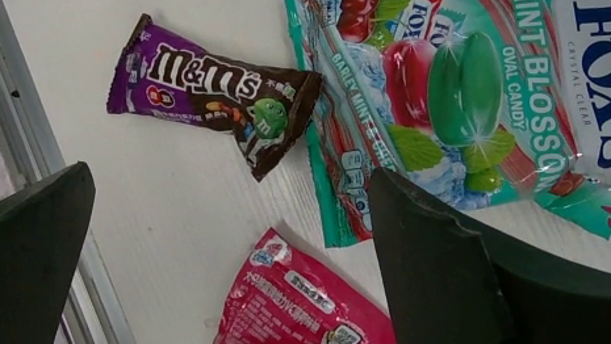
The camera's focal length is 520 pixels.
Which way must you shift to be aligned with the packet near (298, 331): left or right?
Right.

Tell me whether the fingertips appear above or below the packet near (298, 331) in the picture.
Above.

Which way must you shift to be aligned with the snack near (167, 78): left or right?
Left.

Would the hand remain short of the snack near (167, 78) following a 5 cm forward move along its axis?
Yes.

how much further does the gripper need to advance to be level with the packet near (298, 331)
0.6 cm.

